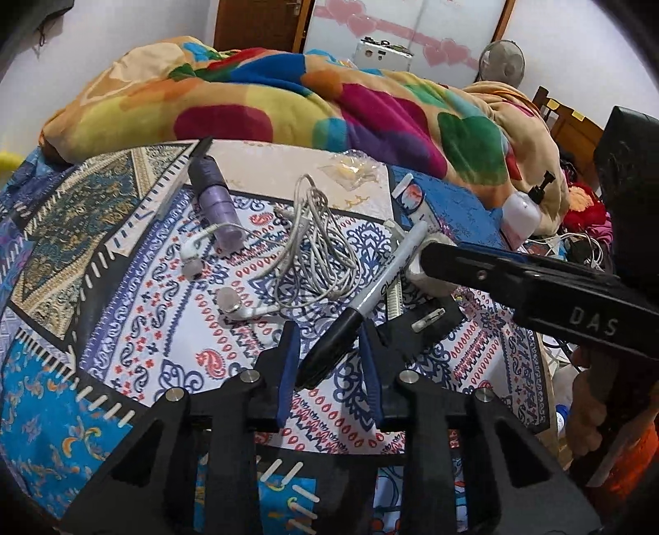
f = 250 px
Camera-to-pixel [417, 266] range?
The z-distance from the camera to pixel [417, 266] is 14.7 cm.
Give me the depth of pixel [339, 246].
Relative to the camera, pixel [339, 246] sits at a depth of 17.5 cm.
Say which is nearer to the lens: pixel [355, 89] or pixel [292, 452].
Of pixel [355, 89] and pixel [292, 452], the camera is closer to pixel [292, 452].
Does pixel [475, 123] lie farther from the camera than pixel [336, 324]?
Yes.
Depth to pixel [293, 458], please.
Seen from the camera, pixel [293, 458] lies at a depth of 9.2 cm.
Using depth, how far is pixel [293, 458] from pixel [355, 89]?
A string stretched from pixel [293, 458] to pixel [355, 89] would measure 40.3 cm.
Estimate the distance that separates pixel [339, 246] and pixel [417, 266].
Going straight from pixel [339, 246] to pixel [417, 266] covers 5.6 cm.
